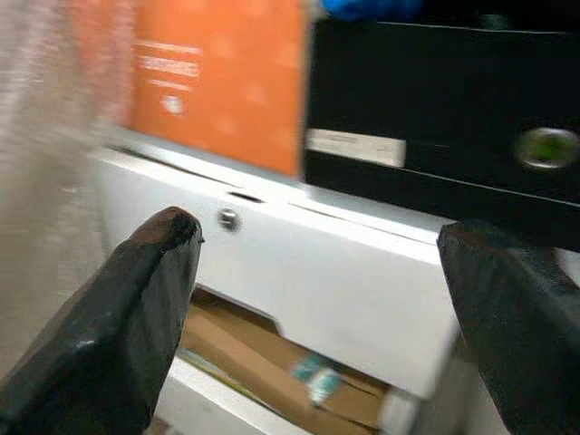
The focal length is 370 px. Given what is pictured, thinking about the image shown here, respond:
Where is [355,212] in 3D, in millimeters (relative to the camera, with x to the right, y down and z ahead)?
(53, -3, 289)

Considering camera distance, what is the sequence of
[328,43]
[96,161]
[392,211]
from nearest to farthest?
[328,43], [392,211], [96,161]

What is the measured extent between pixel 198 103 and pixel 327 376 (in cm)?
33.1

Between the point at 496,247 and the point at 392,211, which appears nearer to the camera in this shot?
the point at 496,247

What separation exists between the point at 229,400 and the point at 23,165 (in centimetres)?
33.7

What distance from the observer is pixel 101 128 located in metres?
0.359

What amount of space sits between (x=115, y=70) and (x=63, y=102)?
5.0 centimetres

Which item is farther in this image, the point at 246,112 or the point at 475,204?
the point at 246,112

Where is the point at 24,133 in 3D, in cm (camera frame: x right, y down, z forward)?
(-20.5, -6.4, 28.8)

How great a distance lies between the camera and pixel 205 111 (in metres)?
0.323

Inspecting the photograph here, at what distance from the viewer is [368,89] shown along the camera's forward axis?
236 millimetres

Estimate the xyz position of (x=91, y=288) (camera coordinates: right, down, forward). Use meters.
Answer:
(-0.033, 0.012, 0.062)

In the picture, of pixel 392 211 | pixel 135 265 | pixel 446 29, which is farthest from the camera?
pixel 392 211

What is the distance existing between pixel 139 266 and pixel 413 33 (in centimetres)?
20.6

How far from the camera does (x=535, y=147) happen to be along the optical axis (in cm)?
20.5

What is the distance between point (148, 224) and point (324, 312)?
27.0 cm

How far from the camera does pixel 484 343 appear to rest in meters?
0.079

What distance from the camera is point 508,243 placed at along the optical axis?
0.075 m

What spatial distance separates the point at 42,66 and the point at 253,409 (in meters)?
0.407

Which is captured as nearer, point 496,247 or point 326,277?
point 496,247

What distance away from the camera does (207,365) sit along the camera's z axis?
479 mm

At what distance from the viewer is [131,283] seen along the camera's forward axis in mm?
63

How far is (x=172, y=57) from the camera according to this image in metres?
0.313
